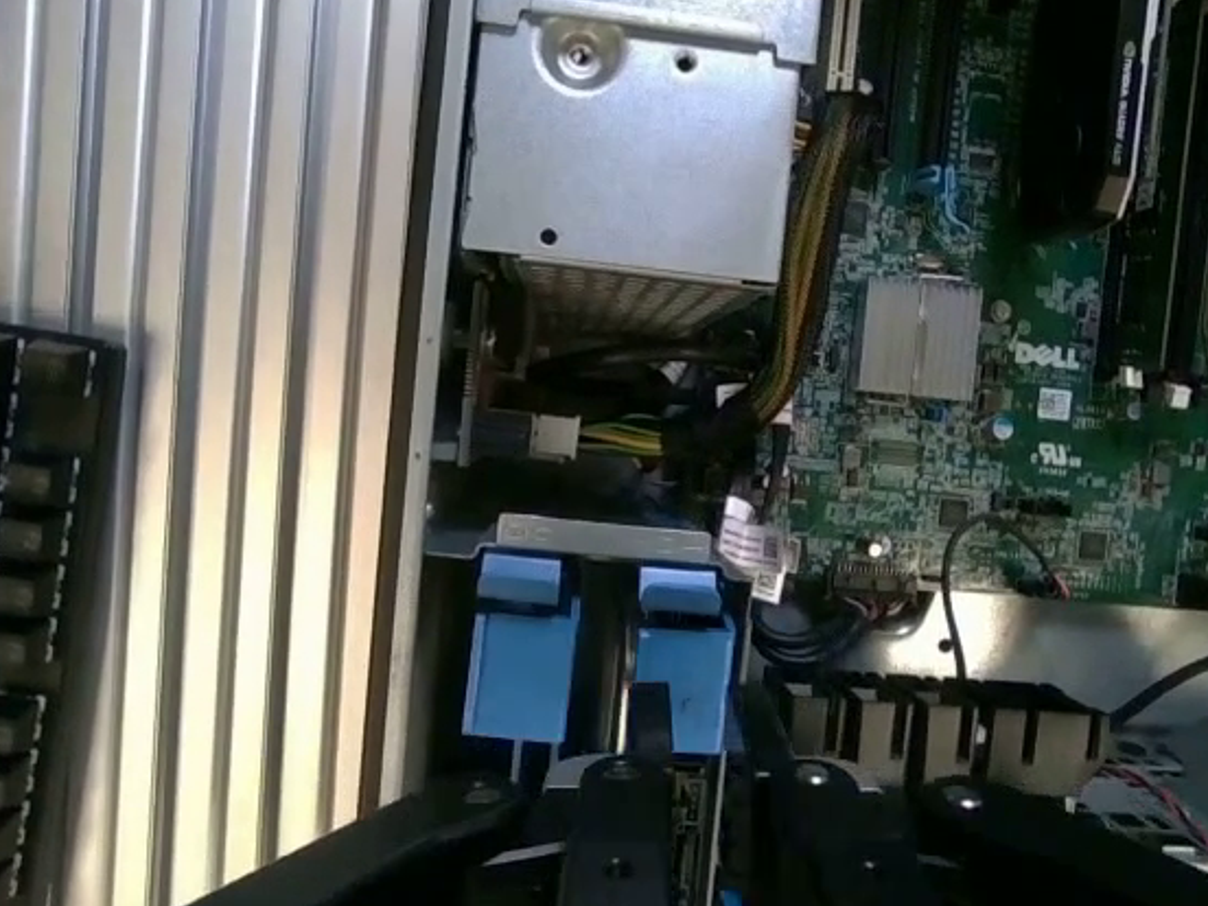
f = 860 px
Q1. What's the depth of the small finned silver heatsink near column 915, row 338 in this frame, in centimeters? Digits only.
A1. 31.4

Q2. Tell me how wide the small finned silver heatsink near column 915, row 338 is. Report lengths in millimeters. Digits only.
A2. 45

